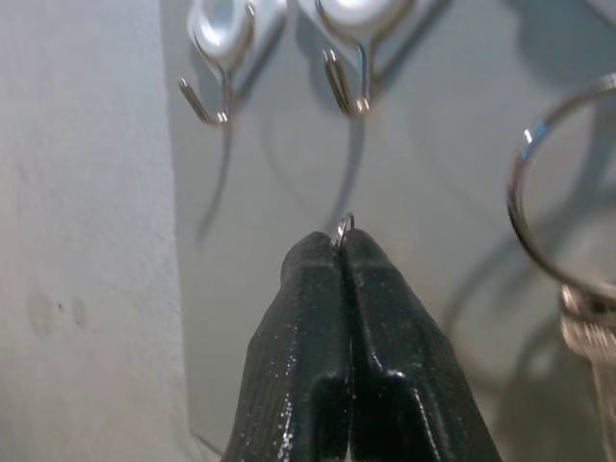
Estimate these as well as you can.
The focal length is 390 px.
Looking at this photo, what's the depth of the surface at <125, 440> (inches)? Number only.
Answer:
9.6
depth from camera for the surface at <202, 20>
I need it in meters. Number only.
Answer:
0.141
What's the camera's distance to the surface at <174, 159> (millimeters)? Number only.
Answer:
169
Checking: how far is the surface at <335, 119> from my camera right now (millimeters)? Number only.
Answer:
115
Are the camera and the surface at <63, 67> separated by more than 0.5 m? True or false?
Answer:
false
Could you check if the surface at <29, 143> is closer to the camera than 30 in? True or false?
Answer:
true
